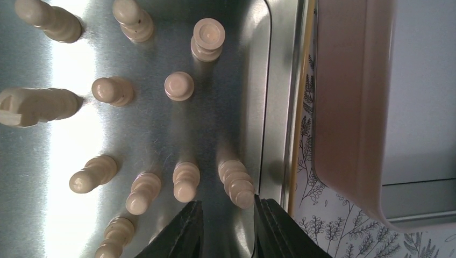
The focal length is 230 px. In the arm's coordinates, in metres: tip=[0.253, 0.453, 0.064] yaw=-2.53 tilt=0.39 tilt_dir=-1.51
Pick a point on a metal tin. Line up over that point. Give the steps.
Metal tin: pixel (275, 80)
Going straight down, the gripper lands at: (224, 192)
Offset right in the image ~ 0.036 m
Offset up in the image ~ 0.058 m
Image right, in the arm's axes = (cos(yaw), sin(yaw)) = (cos(-2.53), sin(-2.53)) = (-0.819, -0.574)
Image up, in the arm's axes = (-sin(yaw), cos(yaw)) = (0.574, -0.819)
Move = offset right * image right + offset up * image up = 0.036 * (-0.819, -0.574) + 0.058 * (0.574, -0.819) = (0.004, -0.068) m
New position = tip + move = (0.253, 0.453) + (0.004, -0.068) = (0.257, 0.385) m
Distance to move = sqrt(0.004**2 + (-0.068)**2) = 0.068 m
Lined up before moving (within 0.02 m)? 0.068 >= 0.02, so no
